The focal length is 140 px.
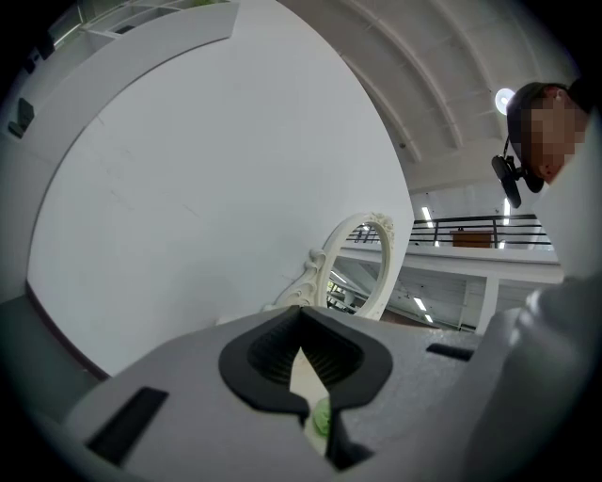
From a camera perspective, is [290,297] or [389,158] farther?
[389,158]

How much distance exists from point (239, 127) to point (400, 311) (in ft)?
25.313

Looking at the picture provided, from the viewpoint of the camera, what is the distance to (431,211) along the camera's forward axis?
3930mm

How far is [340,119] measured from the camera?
2.158 ft

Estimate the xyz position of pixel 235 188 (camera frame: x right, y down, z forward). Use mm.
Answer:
(-219, -163, 437)

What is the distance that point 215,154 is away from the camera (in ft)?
1.304

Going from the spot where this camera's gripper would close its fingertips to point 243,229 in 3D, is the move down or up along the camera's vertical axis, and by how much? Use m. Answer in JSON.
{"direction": "up", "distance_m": 0.080}

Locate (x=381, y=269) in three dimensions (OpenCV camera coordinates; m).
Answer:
(0.529, 0.215, 0.837)

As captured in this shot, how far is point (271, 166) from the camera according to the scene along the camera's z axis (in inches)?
19.30

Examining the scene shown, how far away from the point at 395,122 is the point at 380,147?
426.3 centimetres

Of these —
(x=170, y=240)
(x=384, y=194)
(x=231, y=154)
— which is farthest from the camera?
(x=384, y=194)

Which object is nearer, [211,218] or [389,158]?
[211,218]

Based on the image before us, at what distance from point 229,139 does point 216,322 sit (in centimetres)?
64.7

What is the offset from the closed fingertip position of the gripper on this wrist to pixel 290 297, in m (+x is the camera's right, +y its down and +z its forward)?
(-0.047, 0.171, 0.390)

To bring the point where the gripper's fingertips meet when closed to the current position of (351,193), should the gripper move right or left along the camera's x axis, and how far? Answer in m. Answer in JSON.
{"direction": "right", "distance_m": 0.255}

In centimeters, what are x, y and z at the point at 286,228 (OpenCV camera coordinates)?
(-5.4, -3.3, 53.1)

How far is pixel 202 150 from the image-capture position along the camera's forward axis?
0.375 meters

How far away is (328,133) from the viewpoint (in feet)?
2.013

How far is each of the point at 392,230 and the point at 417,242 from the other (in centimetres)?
319.5

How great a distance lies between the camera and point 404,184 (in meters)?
1.032

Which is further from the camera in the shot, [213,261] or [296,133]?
[296,133]

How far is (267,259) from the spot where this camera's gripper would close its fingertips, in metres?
0.411

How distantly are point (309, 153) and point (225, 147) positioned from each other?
34.6 cm

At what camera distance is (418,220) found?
3152 mm

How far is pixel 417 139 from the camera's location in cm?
306.4

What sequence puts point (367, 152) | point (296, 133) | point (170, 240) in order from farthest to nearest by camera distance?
point (367, 152), point (296, 133), point (170, 240)

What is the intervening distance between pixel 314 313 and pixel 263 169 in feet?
1.668
